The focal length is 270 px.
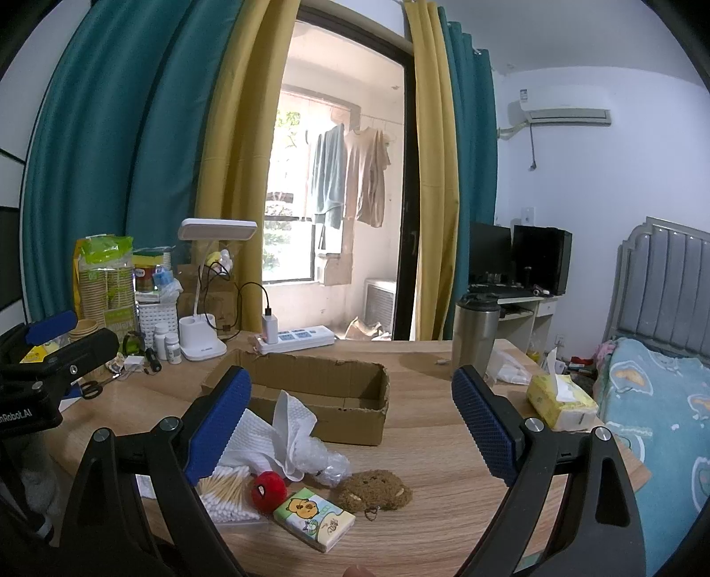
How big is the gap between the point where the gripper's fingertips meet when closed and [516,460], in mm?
87

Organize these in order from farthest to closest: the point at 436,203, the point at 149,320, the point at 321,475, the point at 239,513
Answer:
the point at 436,203 → the point at 149,320 → the point at 321,475 → the point at 239,513

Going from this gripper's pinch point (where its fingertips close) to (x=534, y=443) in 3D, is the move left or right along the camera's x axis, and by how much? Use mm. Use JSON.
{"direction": "right", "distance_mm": 52}

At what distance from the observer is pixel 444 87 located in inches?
39.83

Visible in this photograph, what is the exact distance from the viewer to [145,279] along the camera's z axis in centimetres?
48.3

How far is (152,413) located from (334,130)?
181.0cm

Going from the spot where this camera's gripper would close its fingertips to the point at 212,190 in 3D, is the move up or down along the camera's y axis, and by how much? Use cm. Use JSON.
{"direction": "up", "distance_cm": 32.1}

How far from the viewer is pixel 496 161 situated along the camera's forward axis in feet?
4.93

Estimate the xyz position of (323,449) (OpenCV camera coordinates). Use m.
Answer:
(-0.029, 0.168, 0.253)

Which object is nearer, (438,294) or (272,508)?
(272,508)

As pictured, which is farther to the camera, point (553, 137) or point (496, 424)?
point (553, 137)

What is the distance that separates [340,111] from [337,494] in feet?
6.21

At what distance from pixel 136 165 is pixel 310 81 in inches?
45.22

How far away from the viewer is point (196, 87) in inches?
23.22

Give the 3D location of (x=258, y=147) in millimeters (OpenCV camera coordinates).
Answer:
(-267, -412, 683)

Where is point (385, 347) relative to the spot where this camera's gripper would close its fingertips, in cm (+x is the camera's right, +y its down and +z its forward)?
(8.5, 10.4, 53.4)

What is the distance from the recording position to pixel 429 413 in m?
0.39

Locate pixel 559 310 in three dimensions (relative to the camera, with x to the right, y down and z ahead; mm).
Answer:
(1598, 151, 1652)

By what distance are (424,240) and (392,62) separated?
120.7cm

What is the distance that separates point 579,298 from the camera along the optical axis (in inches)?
59.62

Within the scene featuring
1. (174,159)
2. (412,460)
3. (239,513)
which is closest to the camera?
(239,513)

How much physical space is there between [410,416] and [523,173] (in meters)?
2.27

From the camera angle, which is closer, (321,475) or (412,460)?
(321,475)

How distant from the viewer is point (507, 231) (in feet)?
5.37

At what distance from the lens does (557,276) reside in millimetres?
1445

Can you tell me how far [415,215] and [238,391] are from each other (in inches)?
55.73

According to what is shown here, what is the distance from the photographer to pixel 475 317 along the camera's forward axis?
44.6cm
